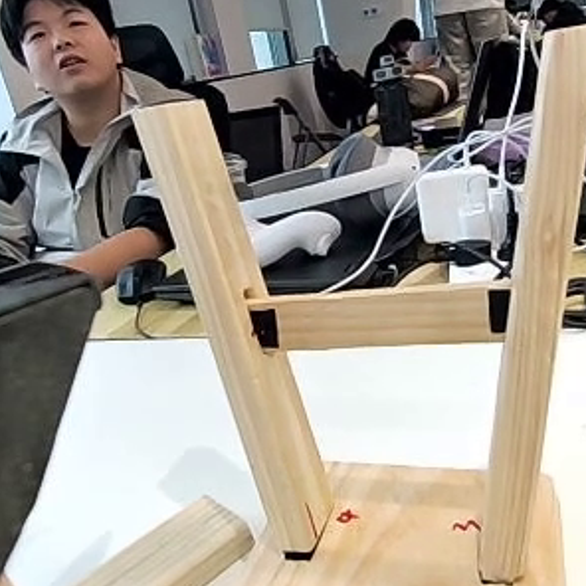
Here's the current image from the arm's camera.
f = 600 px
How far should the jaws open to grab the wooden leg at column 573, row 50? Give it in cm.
Approximately 1.8 centimetres

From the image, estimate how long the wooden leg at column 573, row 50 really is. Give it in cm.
Approximately 21.3 centimetres

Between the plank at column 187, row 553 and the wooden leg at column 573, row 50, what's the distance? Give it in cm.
Approximately 27.9 centimetres

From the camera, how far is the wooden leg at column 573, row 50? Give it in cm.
Approximately 20.1 centimetres

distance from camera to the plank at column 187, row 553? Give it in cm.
Approximately 29.5 centimetres

